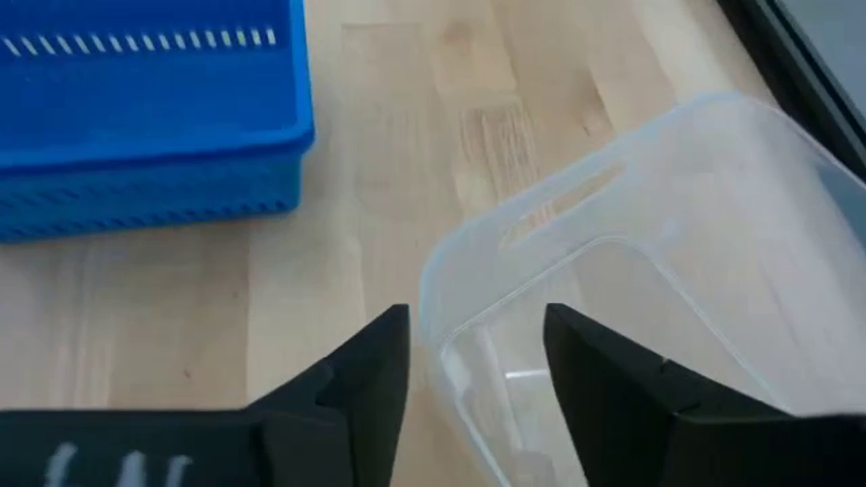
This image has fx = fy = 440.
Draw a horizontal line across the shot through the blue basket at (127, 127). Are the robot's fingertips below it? yes
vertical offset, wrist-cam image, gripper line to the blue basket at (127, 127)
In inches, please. 1.5 in up
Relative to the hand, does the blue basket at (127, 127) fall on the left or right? left
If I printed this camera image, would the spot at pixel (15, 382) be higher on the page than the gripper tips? no
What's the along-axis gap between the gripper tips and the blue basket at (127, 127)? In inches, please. approx. 4.1 in
